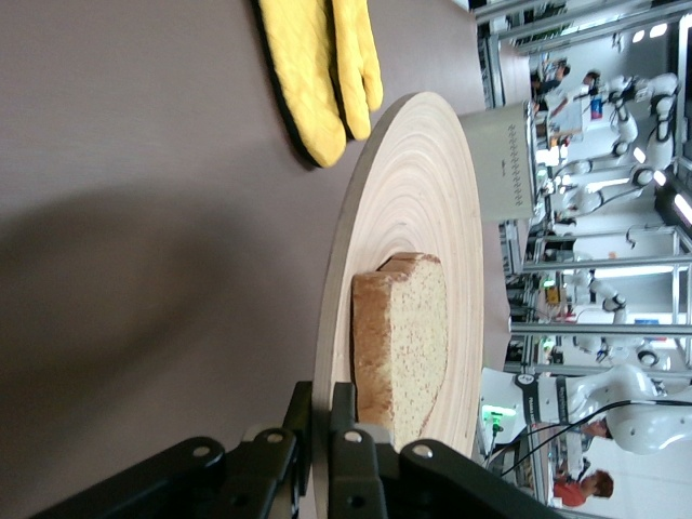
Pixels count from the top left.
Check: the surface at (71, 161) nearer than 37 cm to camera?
yes
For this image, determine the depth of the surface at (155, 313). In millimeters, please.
262 mm
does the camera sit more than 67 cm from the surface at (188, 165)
no
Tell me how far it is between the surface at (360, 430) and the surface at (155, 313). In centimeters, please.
18.9 cm
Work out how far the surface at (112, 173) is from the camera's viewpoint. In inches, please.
9.6 in
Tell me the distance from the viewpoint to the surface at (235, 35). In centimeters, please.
34.4 cm
